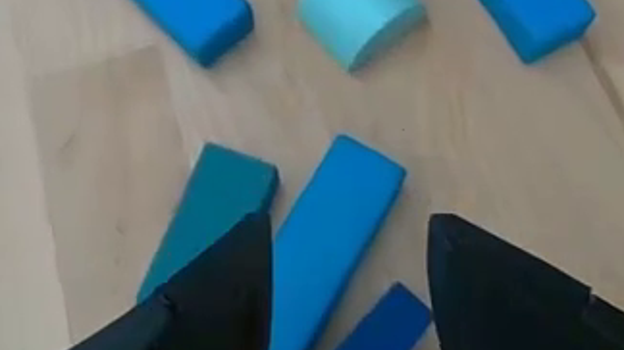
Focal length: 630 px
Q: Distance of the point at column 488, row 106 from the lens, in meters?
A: ~0.209 m
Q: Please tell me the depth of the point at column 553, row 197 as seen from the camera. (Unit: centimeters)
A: ~19.9 cm
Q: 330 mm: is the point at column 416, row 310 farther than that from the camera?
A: no
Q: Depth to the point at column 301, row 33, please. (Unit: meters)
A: ~0.218 m
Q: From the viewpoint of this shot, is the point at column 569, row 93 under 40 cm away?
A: yes
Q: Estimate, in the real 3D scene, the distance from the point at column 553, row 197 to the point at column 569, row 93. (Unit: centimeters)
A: ~3.8 cm
